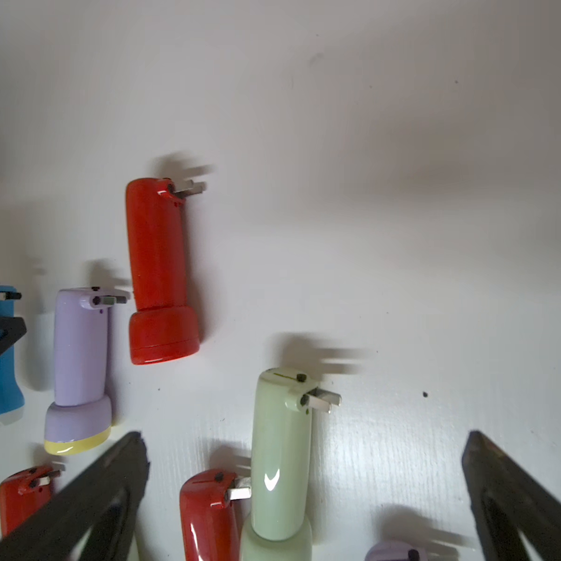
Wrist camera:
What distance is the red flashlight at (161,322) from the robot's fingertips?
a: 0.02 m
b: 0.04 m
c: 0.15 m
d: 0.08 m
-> c
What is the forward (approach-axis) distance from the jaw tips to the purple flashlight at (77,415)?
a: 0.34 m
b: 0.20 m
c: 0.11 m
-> c
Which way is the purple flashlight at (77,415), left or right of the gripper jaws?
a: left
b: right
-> a
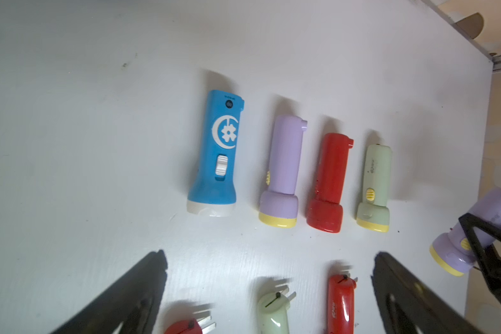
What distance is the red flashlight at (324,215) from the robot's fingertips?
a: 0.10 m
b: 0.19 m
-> b
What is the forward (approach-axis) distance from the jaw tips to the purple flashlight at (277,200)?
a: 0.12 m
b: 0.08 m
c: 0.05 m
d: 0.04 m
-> a
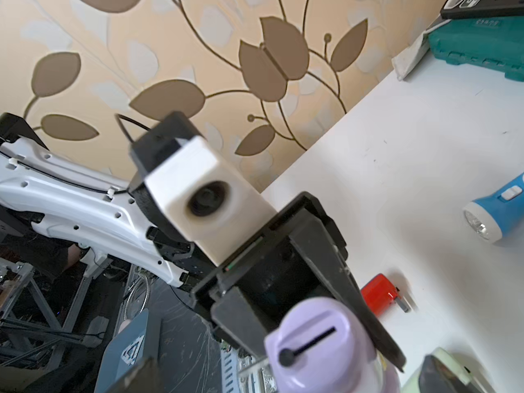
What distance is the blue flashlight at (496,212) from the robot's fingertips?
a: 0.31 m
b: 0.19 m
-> a
